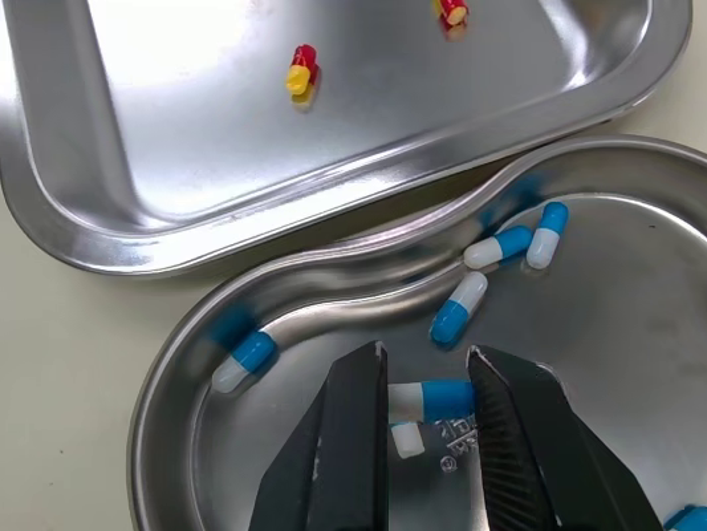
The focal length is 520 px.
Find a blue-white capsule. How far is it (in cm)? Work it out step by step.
Location: (553, 219)
Opposite edges: (535, 267), (560, 202)
Size in the image = √((560 - 535)² + (267 - 202)²) = 70 px
Actual size ≈ 2.1 cm
Distance from the camera = focal length · actual size / size in the image = 520 · 2.1 / 70 = 15.6 cm
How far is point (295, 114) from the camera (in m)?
0.177
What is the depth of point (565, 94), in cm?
14.6
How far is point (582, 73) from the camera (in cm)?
17.3
